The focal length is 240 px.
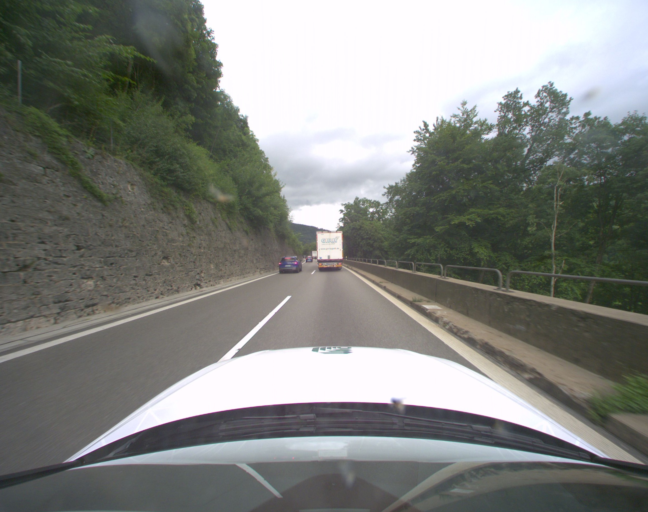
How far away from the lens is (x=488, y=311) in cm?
476

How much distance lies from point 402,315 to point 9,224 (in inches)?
349

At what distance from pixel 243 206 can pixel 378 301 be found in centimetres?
1564

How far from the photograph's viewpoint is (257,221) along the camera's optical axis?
76.5 feet

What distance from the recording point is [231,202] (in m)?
17.0

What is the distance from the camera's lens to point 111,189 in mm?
7972

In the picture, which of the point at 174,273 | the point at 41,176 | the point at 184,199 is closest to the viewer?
the point at 41,176

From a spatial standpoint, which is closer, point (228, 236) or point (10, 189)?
point (10, 189)

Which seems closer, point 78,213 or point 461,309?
point 461,309

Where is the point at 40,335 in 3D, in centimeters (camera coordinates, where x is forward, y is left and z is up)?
(483, 575, -160)

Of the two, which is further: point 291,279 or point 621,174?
point 621,174

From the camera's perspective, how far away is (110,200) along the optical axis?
774cm

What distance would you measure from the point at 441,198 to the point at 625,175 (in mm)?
17589

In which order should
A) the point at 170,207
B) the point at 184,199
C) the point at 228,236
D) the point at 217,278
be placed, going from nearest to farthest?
1. the point at 170,207
2. the point at 184,199
3. the point at 217,278
4. the point at 228,236

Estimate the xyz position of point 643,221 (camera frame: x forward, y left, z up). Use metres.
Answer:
(21.35, -27.77, 2.88)

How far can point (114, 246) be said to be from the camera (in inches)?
294

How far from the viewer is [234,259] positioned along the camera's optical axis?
16401 mm

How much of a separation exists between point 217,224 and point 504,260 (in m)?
26.2

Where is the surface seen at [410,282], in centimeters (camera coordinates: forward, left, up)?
(950, -320, -107)

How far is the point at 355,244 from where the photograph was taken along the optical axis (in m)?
64.8

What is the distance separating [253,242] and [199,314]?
52.2 ft

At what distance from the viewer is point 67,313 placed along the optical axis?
5.70m

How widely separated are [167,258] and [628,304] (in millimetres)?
46262
